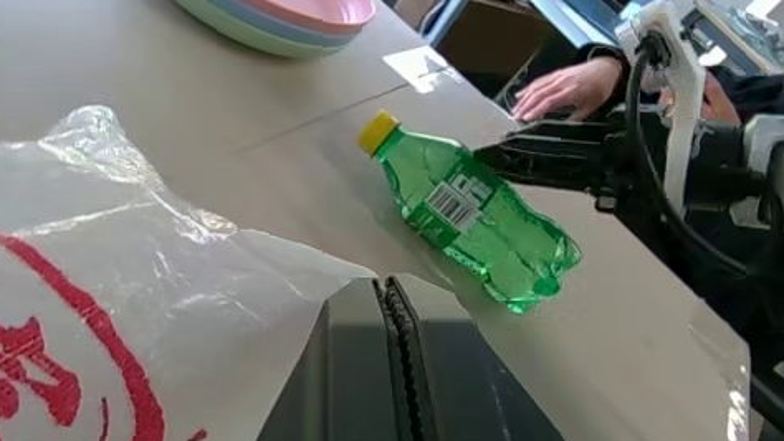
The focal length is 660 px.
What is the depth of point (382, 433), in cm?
6.2
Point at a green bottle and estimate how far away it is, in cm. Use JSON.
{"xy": [470, 210], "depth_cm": 39.8}
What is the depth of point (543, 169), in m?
0.382
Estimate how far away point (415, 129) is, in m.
0.536
